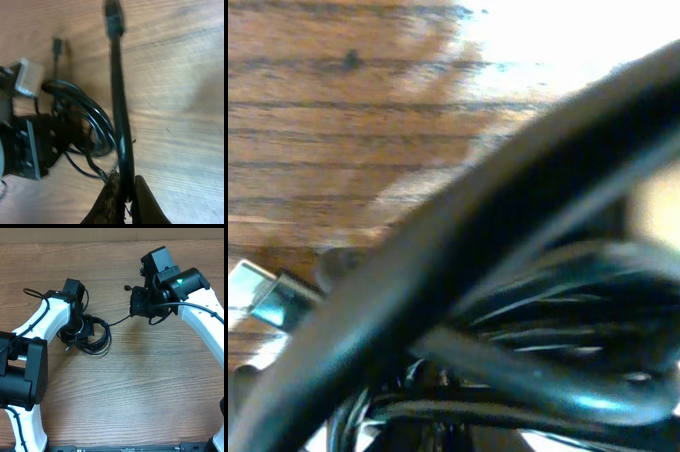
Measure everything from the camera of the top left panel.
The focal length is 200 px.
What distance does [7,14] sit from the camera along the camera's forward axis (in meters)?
0.35

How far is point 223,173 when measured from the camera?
0.755ft

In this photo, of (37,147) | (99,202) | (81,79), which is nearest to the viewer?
(99,202)

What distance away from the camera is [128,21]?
9.91 inches

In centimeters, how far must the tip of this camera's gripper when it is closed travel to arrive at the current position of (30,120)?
16.0

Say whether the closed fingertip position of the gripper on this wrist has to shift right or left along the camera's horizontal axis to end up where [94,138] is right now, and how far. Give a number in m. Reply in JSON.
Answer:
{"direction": "left", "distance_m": 0.033}

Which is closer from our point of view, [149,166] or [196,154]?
[196,154]

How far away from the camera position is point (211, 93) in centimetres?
22.1

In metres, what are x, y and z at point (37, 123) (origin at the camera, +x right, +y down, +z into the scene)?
(-0.081, 0.012, 0.229)

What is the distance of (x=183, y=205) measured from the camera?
0.860ft

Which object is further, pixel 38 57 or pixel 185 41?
pixel 38 57

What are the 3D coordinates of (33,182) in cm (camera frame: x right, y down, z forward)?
(-14.8, 13.4, 39.8)

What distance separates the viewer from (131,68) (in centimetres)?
26.1

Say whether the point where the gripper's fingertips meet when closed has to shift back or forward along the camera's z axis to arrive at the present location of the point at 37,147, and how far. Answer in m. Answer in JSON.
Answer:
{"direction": "forward", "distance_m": 0.124}

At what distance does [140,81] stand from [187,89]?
60mm

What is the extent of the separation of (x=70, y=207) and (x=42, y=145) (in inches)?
7.48

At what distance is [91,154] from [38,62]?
0.552ft

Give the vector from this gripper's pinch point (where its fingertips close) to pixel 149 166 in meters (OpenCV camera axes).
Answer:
(0.043, 0.041, 0.181)

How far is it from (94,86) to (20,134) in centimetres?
11.8

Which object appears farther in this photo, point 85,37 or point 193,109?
point 85,37

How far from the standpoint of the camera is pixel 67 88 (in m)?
0.29

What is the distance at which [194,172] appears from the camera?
24.7 cm

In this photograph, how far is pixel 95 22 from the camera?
27.4 cm

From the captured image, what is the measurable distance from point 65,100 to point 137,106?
101mm

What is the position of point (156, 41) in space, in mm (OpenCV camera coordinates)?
(54, -85, 240)

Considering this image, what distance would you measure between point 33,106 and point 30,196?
0.603 feet

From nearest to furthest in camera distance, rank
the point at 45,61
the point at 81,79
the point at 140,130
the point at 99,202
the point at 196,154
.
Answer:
the point at 99,202 < the point at 196,154 < the point at 140,130 < the point at 81,79 < the point at 45,61
